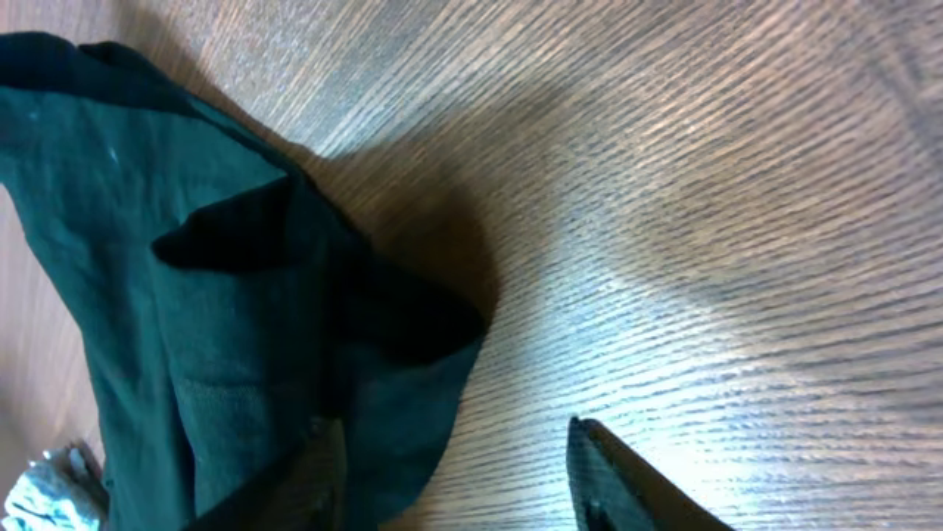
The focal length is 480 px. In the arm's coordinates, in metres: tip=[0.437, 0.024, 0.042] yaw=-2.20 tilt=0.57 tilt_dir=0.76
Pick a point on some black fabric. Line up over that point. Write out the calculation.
Black fabric: pixel (263, 332)
Going straight down, the gripper lands at: (565, 337)
Gap right in the picture ≈ -0.042 m
Gap up in the picture ≈ 0.017 m
Picture right, in the arm's axes = (cos(yaw), sin(yaw)) = (cos(-2.20), sin(-2.20)) = (-0.589, -0.808)
Picture up, in the arm's axes = (-sin(yaw), cos(yaw)) = (0.808, -0.589)
Move = gap right × picture right + gap up × picture up = -0.042 × (-0.589, -0.808) + 0.017 × (0.808, -0.589) = (0.038, 0.024) m
Target = tip + move = (0.437, 0.024) + (0.038, 0.024) = (0.475, 0.048) m
Distance to move = √(0.038² + 0.024²) = 0.045 m
Lined up before moving (within 0.02 m)? 0.045 ≥ 0.02, so no
